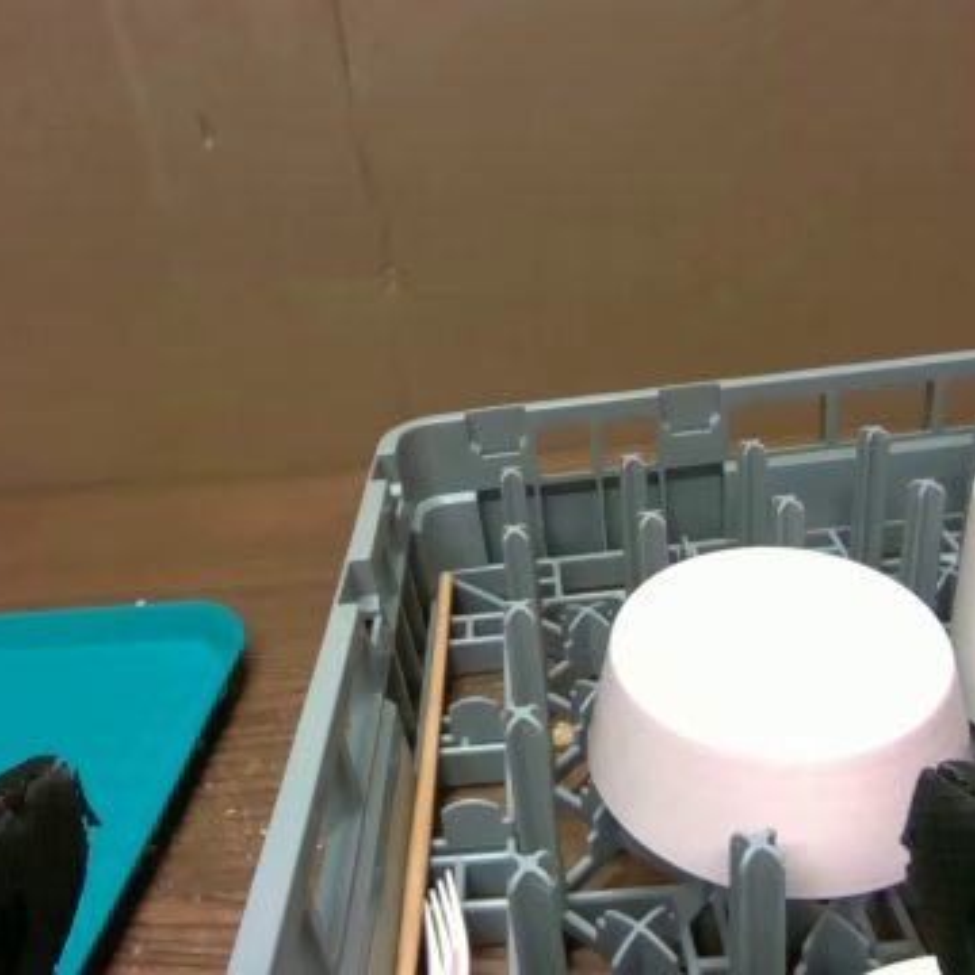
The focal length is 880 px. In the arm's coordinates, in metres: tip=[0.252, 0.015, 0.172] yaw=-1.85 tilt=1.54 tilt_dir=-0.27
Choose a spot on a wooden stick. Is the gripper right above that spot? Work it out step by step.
Wooden stick: at (445, 580)
Spot straight below the gripper: below the picture
Offset right in the picture ≈ -0.049 m
Offset up in the picture ≈ 0.314 m
Picture right, in the arm's axes = (cos(yaw), sin(yaw)) = (cos(-1.85), sin(-1.85)) = (-0.276, -0.961)
Picture up, in the arm's axes = (-sin(yaw), cos(yaw)) = (0.961, -0.276)
Move = offset right · picture right + offset up · picture up = -0.049 · (-0.276, -0.961) + 0.314 · (0.961, -0.276) = (0.315, -0.040) m
Target = tip + move = (0.252, 0.015) + (0.315, -0.040) = (0.567, -0.025) m
Distance to move = √(0.315² + (-0.040)²) = 0.318 m
Lined up (within 0.02 m)? 0.318 ≥ 0.02, so no
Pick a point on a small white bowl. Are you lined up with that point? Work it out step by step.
Small white bowl: at (778, 705)
Spot straight below the gripper: below the picture
Offset right in the picture ≈ 0.064 m
Offset up in the picture ≈ 0.116 m
Picture right, in the arm's axes = (cos(yaw), sin(yaw)) = (cos(-1.85), sin(-1.85)) = (-0.276, -0.961)
Picture up, in the arm's axes = (-sin(yaw), cos(yaw)) = (0.961, -0.276)
Move = offset right · picture right + offset up · picture up = 0.064 · (-0.276, -0.961) + 0.116 · (0.961, -0.276) = (0.094, -0.094) m
Target = tip + move = (0.252, 0.015) + (0.094, -0.094) = (0.346, -0.079) m
Distance to move = √(0.094² + (-0.094)²) = 0.133 m
Lined up (within 0.02 m)? 0.133 ≥ 0.02, so no
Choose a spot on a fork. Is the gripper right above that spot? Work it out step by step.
Fork: at (445, 930)
Spot straight below the gripper: below the picture
Offset right in the picture ≈ -0.036 m
Offset up in the picture ≈ 0.109 m
Picture right, in the arm's axes = (cos(yaw), sin(yaw)) = (cos(-1.85), sin(-1.85)) = (-0.276, -0.961)
Picture up, in the arm's axes = (-sin(yaw), cos(yaw)) = (0.961, -0.276)
Move = offset right · picture right + offset up · picture up = -0.036 · (-0.276, -0.961) + 0.109 · (0.961, -0.276) = (0.115, 0.005) m
Target = tip + move = (0.252, 0.015) + (0.115, 0.005) = (0.367, 0.020) m
Distance to move = √(0.115² + 0.005²) = 0.115 m
Lined up (within 0.02 m)? 0.115 ≥ 0.02, so no
